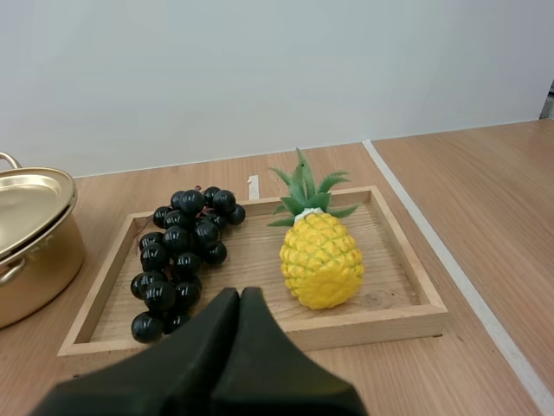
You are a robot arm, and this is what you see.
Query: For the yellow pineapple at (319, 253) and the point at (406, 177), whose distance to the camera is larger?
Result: the point at (406, 177)
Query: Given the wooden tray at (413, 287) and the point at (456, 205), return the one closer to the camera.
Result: the wooden tray at (413, 287)
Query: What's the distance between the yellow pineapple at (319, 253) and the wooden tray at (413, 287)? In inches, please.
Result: about 3.5 inches
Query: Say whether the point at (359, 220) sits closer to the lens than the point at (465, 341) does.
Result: no
